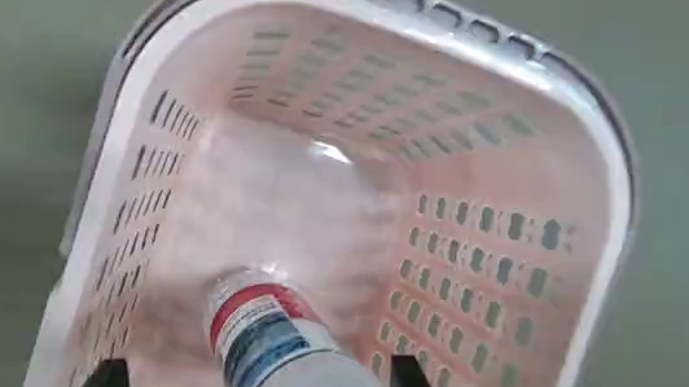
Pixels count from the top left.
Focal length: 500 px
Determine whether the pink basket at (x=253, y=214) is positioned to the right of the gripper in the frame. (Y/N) N
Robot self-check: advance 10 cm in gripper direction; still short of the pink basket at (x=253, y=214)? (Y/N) Y
